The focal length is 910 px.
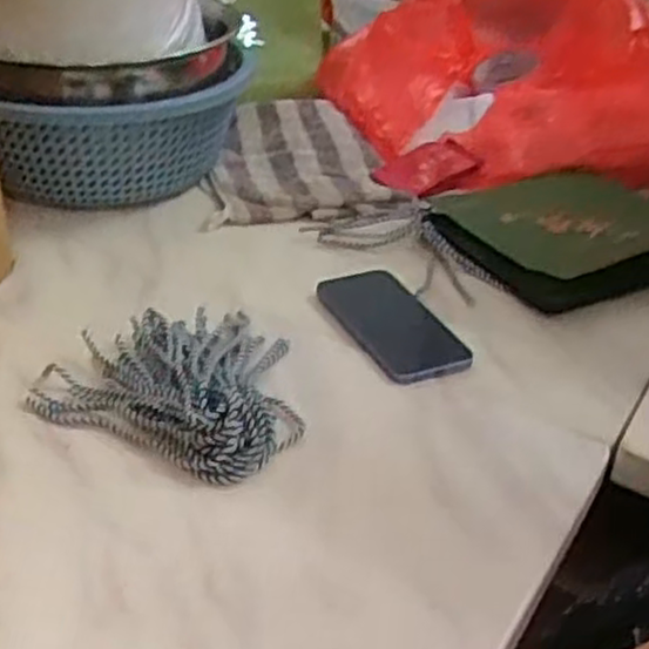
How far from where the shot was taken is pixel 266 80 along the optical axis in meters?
1.156

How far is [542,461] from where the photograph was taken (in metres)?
0.604

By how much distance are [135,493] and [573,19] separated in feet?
2.619

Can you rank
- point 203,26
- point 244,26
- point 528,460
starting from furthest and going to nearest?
point 244,26
point 203,26
point 528,460

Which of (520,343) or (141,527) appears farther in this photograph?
(520,343)

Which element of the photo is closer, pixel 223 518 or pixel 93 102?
pixel 223 518

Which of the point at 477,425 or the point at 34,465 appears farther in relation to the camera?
the point at 477,425

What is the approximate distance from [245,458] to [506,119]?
1.968 ft

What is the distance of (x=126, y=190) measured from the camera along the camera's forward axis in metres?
0.878

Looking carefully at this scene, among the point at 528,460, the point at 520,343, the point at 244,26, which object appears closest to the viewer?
the point at 528,460

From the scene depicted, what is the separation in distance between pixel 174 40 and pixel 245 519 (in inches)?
18.98

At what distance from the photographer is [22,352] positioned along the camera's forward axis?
68.2 centimetres

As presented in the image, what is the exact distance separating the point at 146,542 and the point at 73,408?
0.457 ft

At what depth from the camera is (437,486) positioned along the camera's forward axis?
0.585 meters

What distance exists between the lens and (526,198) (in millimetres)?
907

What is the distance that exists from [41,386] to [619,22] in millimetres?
802

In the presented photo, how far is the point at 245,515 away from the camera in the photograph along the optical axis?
0.549 meters

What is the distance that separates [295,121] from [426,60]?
0.220 metres

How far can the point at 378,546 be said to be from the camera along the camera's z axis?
1.773 feet

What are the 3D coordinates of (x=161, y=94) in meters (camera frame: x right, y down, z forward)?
(-0.149, -0.210, 0.837)

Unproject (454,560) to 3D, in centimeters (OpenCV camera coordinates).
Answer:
(7.6, 13.8, 53.3)

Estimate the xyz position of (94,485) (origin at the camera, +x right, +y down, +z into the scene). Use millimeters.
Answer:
(-142, 99, 564)

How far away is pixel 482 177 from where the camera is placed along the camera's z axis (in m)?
0.970
